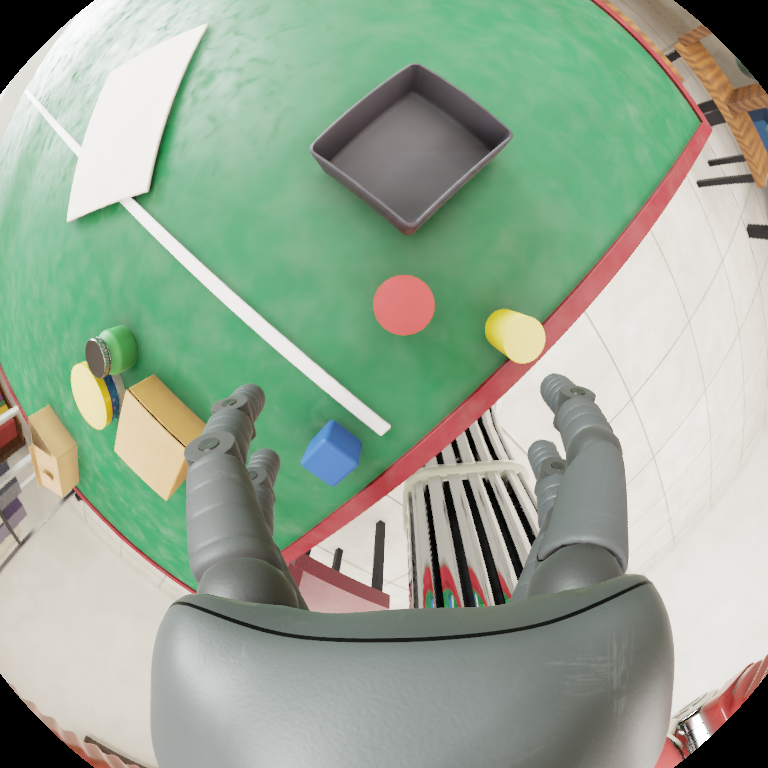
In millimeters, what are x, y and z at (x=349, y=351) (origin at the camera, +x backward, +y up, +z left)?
(-278, 31, 33)

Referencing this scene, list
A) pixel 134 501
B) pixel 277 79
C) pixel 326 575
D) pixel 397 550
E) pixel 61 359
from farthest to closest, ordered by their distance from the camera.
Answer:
pixel 397 550 > pixel 326 575 > pixel 134 501 > pixel 61 359 > pixel 277 79

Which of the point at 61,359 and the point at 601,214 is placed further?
the point at 61,359

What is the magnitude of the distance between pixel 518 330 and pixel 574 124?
10.32 inches

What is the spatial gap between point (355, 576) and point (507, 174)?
2.016 meters

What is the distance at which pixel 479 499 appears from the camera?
0.435 m

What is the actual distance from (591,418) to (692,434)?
7.748 feet

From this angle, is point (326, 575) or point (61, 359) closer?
point (61, 359)

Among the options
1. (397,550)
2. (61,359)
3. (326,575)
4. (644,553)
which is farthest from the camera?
(644,553)

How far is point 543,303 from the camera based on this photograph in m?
0.253

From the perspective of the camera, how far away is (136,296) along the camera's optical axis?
0.258m

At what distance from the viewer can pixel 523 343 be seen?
21.9 cm

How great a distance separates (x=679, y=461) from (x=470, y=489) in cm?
212.2

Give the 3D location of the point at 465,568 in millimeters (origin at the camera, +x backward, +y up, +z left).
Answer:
(-334, -255, -113)

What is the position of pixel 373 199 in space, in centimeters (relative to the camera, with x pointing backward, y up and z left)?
(-18.5, 13.7, 0.8)

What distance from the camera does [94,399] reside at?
10.22 inches

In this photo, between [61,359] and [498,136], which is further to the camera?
[61,359]

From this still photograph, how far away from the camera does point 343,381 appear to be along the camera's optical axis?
0.949 feet

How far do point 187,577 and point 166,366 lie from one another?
58.3 cm

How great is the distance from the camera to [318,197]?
0.225 meters

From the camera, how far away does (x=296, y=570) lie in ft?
2.623

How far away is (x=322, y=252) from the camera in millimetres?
245

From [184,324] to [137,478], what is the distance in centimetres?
33.6
